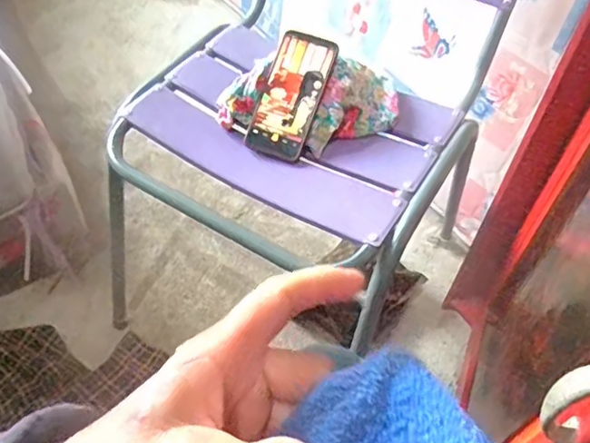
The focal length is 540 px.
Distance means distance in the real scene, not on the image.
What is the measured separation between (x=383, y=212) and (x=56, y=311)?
2.433 feet

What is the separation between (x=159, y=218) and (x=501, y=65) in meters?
0.722

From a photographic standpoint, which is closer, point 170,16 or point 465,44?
point 465,44

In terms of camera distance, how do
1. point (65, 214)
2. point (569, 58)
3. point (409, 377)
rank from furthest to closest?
point (65, 214), point (569, 58), point (409, 377)

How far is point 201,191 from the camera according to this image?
4.023 ft

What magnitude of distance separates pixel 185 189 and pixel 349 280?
1.013 metres

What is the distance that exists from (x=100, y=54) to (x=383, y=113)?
1.167m

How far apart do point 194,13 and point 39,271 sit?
108.4cm

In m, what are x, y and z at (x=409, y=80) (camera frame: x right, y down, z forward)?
(0.236, -0.290, 1.119)

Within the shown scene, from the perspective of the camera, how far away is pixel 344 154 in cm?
71.0

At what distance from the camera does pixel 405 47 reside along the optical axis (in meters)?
1.116

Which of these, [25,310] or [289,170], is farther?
[25,310]

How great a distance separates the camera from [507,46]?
2.927 ft

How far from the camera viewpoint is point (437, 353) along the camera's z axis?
99.5 cm

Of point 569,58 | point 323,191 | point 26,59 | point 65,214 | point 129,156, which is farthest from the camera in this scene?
point 26,59

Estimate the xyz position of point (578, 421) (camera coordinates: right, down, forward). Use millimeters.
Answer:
(158, 111, 303)

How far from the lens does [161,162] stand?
1.273m

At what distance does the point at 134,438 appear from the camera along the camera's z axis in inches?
7.75

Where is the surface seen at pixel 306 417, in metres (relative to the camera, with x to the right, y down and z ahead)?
(0.005, 0.081, 0.227)

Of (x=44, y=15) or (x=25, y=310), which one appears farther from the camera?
(x=44, y=15)

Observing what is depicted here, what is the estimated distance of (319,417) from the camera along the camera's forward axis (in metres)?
0.225

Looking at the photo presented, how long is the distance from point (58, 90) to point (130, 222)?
0.578 m

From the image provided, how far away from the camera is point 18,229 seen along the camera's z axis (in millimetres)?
884
